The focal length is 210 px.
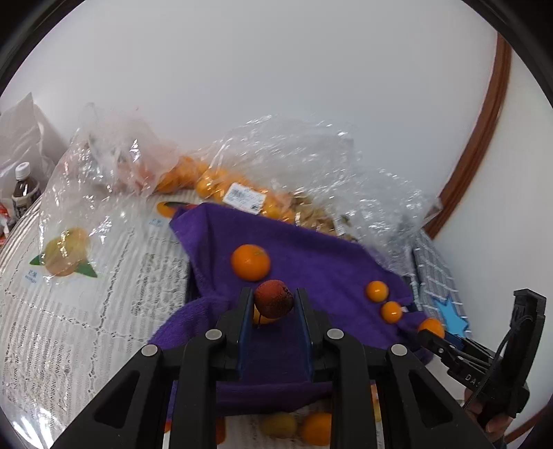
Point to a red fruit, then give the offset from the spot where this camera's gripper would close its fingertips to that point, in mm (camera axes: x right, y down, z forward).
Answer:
(273, 298), offset (0, -3, -19)

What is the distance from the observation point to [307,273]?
0.28 meters

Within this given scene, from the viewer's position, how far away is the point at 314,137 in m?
0.36

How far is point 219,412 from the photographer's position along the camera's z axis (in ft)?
0.36

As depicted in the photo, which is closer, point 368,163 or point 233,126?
point 233,126

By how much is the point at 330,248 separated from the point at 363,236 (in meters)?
0.08

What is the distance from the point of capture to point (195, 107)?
0.31 m

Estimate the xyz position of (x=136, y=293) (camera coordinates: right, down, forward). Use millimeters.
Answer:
(-123, 48, 158)

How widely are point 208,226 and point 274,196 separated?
0.489 ft

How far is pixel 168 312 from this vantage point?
16.2cm

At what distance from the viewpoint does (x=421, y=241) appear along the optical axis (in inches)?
17.07

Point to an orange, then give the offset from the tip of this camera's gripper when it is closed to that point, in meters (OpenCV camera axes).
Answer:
[250, 262], offset (-0.023, -0.012, 0.081)

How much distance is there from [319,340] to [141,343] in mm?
139

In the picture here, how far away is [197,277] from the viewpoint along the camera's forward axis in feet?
0.56

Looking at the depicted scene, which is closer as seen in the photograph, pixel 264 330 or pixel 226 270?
pixel 264 330

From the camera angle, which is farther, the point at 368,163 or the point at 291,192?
the point at 368,163

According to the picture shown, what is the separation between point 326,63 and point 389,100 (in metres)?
0.17

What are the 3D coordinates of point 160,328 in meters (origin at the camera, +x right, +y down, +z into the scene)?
(-0.075, 0.059, 0.118)

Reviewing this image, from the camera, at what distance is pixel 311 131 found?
0.30m
